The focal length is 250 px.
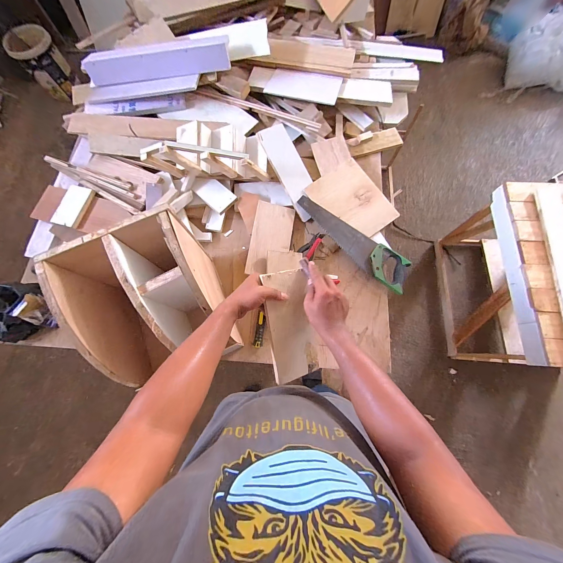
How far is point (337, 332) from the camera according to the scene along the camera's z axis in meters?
0.49

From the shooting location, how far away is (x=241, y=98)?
0.91 metres

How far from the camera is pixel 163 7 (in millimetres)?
950

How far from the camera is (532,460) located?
4.074 feet

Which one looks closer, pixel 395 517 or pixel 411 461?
pixel 395 517

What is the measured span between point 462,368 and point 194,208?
161.6 centimetres

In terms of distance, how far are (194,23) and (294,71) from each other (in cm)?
42.9

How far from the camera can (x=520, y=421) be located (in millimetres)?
1262

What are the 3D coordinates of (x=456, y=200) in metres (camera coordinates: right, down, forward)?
(1.247, -0.579, 1.759)

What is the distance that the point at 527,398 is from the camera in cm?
125.7

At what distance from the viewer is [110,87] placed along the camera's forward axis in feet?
2.99

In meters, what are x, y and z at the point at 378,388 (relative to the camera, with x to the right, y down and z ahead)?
(0.165, 0.182, 0.421)

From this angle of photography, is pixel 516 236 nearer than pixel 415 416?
No

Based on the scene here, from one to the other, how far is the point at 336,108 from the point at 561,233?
101.0cm

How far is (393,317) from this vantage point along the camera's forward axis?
1565mm

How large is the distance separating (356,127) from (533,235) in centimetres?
83.4

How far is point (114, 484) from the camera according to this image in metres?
0.25

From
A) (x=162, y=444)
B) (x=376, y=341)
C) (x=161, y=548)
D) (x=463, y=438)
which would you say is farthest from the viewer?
(x=463, y=438)

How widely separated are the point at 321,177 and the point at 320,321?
56.8 cm

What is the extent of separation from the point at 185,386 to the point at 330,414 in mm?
266

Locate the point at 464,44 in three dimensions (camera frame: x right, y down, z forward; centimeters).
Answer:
(139.9, -181.1, 188.8)

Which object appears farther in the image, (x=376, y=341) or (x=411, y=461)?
(x=376, y=341)

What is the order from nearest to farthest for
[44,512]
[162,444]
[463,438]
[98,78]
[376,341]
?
1. [44,512]
2. [162,444]
3. [376,341]
4. [98,78]
5. [463,438]
